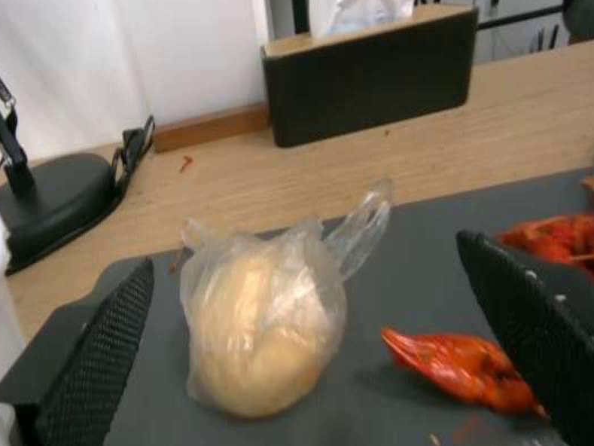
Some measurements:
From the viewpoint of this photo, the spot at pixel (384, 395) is 8 inches away.
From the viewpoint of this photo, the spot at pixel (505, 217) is 11 inches away.
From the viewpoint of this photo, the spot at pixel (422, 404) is 7 inches away.
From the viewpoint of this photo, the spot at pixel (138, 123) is 19 inches away.
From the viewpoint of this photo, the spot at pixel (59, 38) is 17 inches away.
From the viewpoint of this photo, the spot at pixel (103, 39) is 17 inches away.
